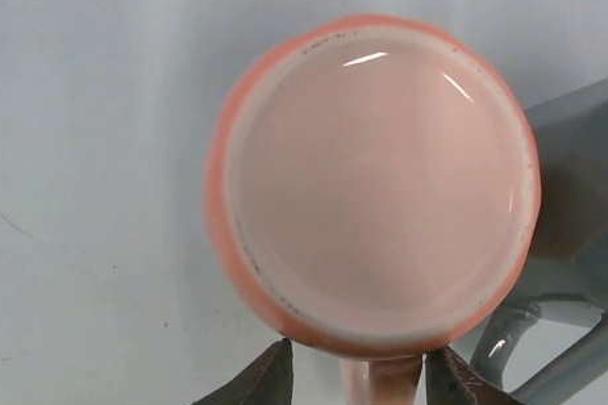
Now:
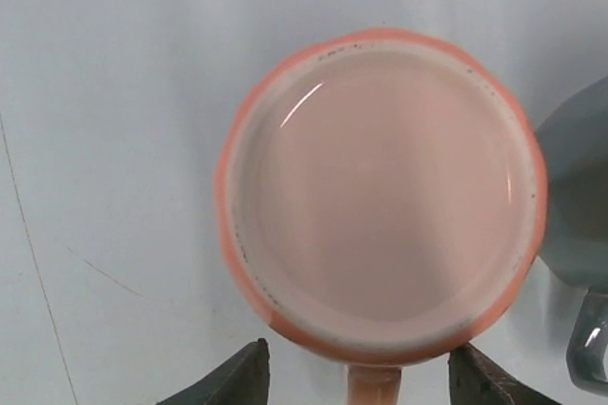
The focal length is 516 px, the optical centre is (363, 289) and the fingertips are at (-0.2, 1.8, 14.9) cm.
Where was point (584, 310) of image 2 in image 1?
[493, 323]
